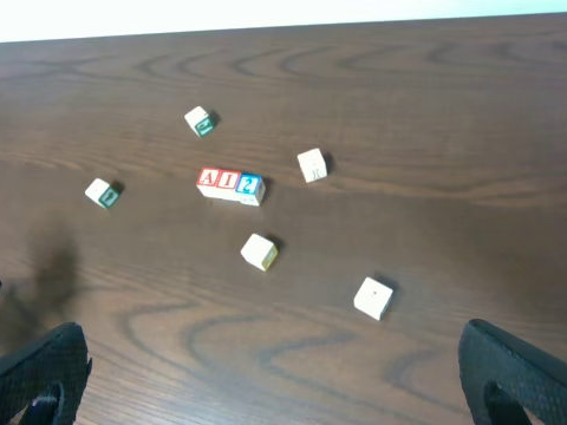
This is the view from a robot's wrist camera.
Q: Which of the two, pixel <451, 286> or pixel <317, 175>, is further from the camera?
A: pixel <317, 175>
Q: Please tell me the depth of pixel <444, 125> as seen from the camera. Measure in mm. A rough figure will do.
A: 534
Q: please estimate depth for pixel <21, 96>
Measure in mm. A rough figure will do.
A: 782
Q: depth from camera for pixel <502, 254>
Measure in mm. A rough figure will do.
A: 436
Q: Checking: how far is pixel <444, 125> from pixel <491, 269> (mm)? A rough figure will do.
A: 210
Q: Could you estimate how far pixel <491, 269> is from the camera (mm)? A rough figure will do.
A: 430
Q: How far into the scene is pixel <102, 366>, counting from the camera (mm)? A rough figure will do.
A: 463
